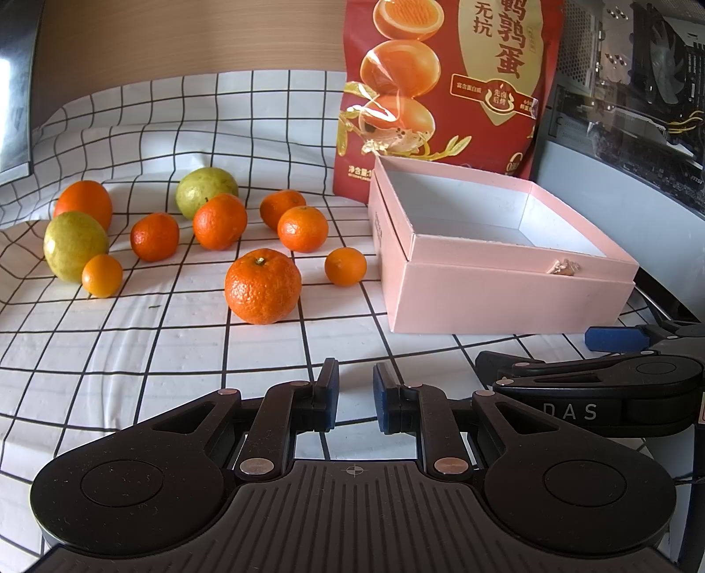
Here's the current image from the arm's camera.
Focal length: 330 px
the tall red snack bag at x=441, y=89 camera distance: 30 cm
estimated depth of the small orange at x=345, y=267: 23 cm
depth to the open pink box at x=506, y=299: 19 cm
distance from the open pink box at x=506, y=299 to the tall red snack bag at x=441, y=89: 25 cm
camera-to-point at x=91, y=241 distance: 20 cm
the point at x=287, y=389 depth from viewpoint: 10 cm
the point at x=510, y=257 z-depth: 18 cm
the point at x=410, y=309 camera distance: 20 cm
